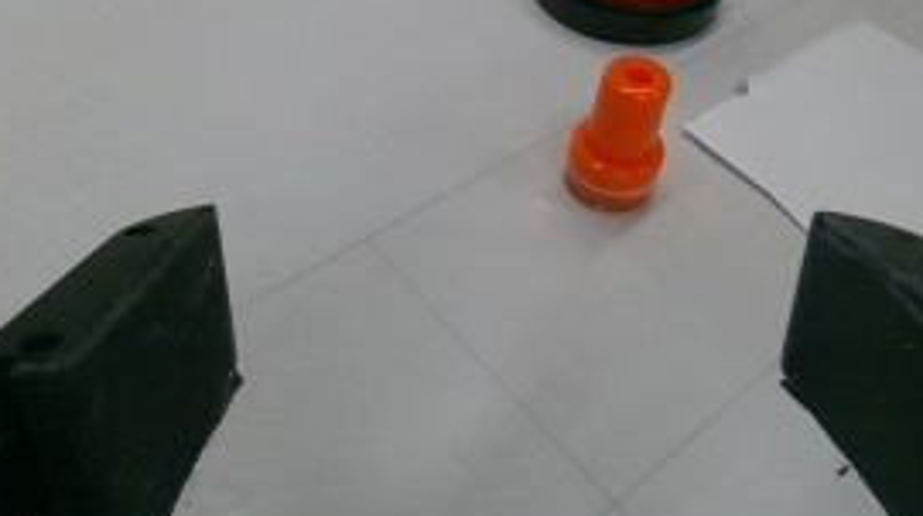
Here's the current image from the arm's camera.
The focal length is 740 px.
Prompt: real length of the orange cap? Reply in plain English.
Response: It's about 3.9 cm long.

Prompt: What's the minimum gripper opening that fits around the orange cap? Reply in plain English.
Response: roughly 2.1 cm

